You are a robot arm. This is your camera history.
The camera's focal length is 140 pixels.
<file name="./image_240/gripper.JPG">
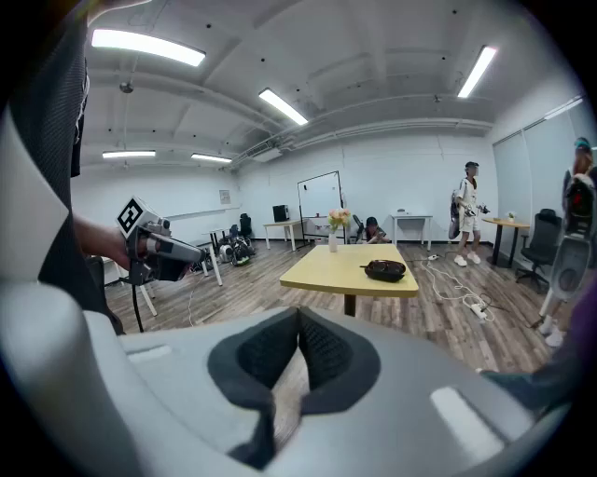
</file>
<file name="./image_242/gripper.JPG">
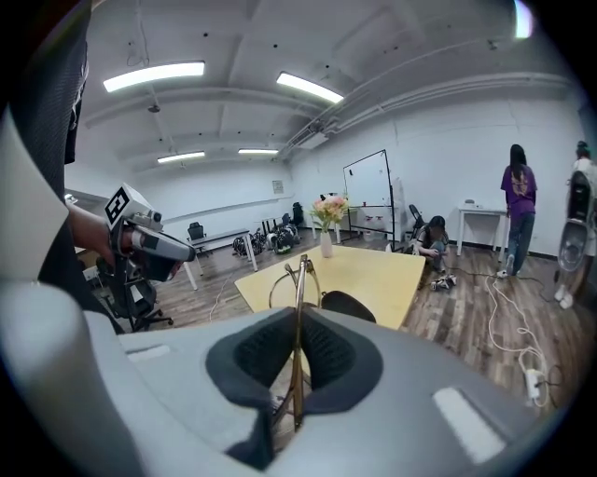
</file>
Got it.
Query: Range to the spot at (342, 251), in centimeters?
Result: Approximately 77 cm.
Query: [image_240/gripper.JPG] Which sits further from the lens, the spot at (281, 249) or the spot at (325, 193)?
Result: The spot at (281, 249).
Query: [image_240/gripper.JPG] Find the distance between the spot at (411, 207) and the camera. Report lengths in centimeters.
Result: Approximately 278 cm.
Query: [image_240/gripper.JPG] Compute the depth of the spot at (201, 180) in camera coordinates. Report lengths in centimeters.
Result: Approximately 430 cm.
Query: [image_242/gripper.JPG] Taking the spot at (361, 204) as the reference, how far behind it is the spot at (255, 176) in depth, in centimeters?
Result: Approximately 248 cm.
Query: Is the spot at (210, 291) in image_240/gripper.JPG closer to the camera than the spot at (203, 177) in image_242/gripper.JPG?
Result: Yes.
